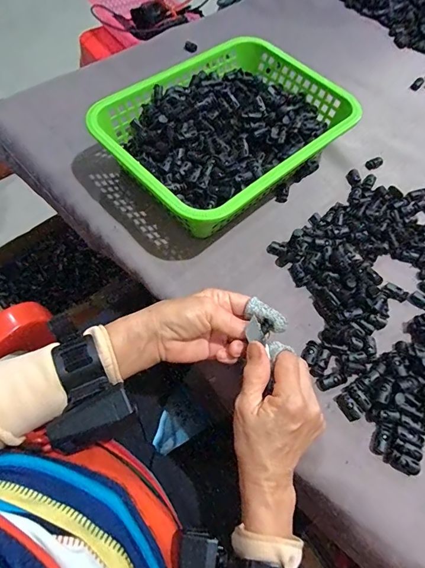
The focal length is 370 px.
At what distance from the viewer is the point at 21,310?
40.7 cm

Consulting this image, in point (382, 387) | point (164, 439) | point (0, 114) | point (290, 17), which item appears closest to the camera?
point (382, 387)

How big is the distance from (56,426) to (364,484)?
0.907 feet

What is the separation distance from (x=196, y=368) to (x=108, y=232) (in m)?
0.23

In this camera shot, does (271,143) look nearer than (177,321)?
No

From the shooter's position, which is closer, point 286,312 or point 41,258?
point 286,312

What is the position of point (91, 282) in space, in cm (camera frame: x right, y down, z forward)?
(-27.2, -0.3, 82.4)

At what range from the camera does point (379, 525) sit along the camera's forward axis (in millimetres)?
320

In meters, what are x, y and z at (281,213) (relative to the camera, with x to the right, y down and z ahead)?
(0.089, -0.091, 0.474)

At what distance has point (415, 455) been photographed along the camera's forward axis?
13.39 inches

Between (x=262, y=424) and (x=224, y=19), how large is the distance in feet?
2.33

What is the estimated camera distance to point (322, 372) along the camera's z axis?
0.37 metres

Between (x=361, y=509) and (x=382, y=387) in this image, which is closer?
(x=361, y=509)

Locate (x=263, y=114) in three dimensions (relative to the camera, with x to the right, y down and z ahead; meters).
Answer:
(0.064, -0.213, 0.461)

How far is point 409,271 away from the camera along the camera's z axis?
444 mm

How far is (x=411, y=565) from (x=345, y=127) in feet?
1.47

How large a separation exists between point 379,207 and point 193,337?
30.8 cm

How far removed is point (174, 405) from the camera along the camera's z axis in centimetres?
49.9

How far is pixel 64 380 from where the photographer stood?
0.31 m

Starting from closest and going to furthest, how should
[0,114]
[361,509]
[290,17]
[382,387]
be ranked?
[361,509]
[382,387]
[0,114]
[290,17]

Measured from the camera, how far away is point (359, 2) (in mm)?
724

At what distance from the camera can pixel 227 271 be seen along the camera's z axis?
1.405 feet

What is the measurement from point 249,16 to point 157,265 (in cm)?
55.7
